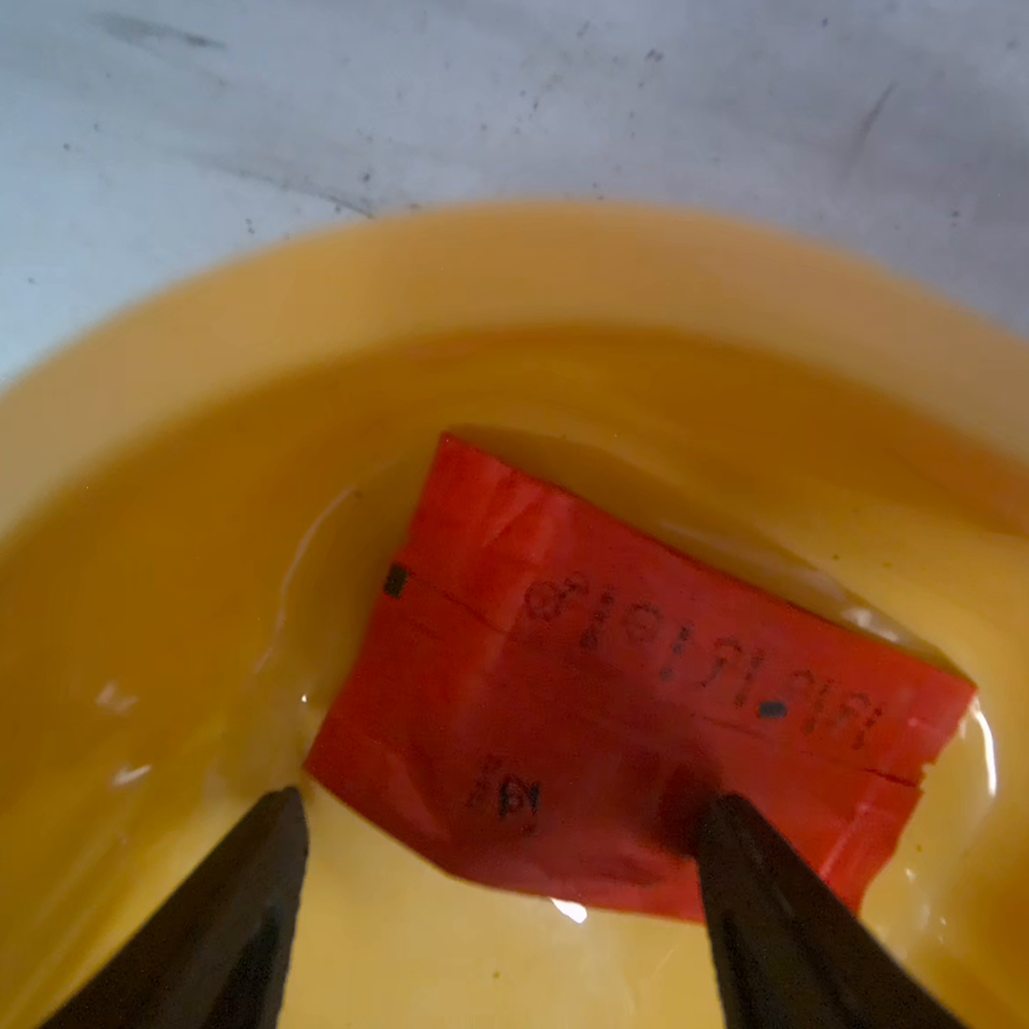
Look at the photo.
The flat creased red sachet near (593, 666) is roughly 52mm across.
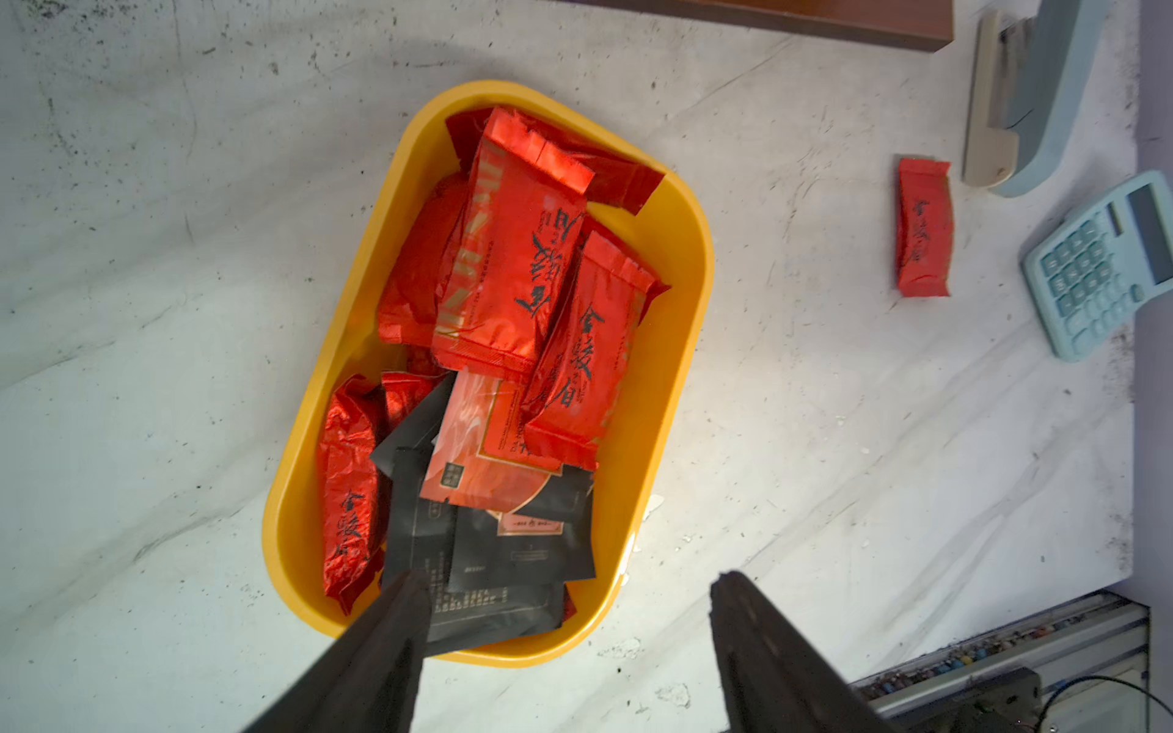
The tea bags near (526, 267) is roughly 53mm across.
